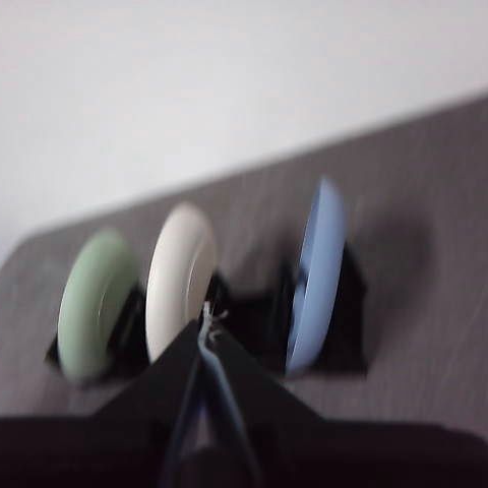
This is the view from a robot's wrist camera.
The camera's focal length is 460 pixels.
How far left/right must the TCP travel to sit in line with the green plate at column 97, row 300, in centimeters? Return JSON. Count right as positive.
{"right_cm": -12.8}
Tell me the distance between the camera and the green plate at column 97, row 300. In centimeters, please. Return JSON.
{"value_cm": 54.3}
